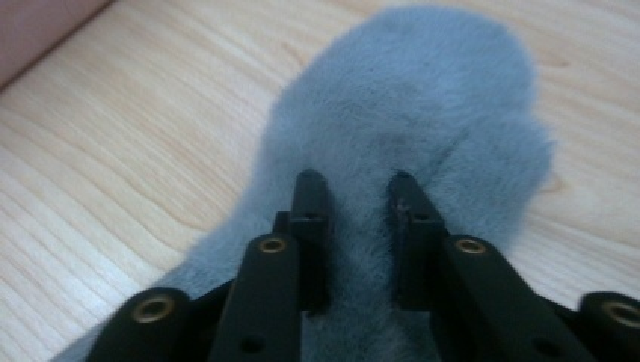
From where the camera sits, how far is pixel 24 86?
0.16m

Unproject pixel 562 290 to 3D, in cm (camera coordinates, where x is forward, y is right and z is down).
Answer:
(11.4, 8.5, 3.9)

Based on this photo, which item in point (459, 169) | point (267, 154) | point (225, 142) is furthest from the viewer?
point (225, 142)

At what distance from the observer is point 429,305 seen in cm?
7.5

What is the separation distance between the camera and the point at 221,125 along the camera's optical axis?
149 mm

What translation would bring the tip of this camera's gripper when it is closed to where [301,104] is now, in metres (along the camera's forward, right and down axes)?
(0.012, -0.016, -0.035)

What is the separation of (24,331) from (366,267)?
125 mm

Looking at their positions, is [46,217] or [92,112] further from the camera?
[92,112]

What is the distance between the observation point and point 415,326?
0.08 meters

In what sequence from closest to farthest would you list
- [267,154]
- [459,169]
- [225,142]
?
[459,169], [267,154], [225,142]

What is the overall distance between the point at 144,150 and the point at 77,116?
1.62 inches

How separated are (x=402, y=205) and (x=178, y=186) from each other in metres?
0.10

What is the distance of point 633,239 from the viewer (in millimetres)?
120

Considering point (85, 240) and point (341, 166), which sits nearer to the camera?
point (341, 166)

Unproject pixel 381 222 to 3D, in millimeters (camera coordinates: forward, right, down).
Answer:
(94, 18, 12)

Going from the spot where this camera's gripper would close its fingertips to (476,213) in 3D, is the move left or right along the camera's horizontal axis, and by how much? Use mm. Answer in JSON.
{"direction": "right", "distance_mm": 37}

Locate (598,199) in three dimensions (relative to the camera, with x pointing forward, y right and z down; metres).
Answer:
(0.127, 0.109, 0.008)

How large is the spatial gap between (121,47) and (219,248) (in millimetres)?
139

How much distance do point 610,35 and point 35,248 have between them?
276mm

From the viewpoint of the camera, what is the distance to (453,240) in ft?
0.24

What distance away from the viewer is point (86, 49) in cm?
17.2

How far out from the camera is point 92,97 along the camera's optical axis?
159 mm

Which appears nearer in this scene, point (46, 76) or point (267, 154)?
point (267, 154)

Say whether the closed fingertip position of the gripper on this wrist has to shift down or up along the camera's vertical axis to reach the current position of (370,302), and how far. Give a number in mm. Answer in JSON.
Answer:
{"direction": "down", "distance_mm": 25}

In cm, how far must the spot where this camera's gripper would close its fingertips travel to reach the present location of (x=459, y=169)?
3.7

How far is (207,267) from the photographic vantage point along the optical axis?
9.1 centimetres

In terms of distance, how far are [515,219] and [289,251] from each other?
80mm
